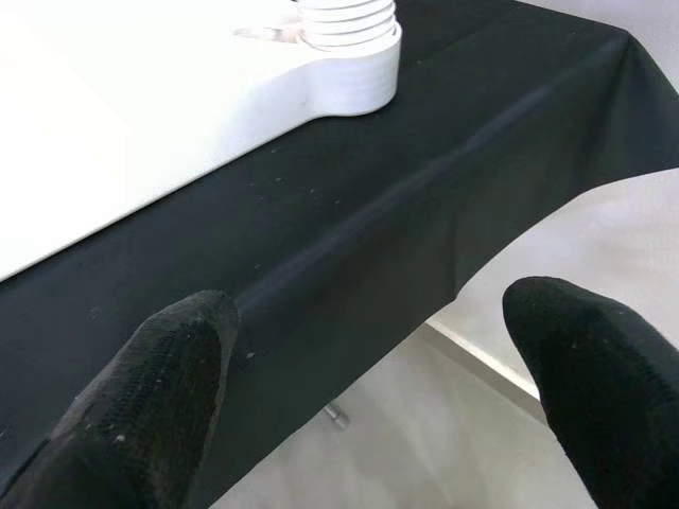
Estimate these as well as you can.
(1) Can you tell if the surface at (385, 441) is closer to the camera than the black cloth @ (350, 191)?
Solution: Nope.
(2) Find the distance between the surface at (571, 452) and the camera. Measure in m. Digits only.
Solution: 0.077
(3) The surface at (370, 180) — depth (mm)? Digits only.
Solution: 215
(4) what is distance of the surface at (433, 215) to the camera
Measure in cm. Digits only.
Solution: 22.5
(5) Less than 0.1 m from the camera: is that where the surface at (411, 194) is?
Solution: Nope.
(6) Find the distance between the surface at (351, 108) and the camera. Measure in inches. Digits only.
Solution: 9.6
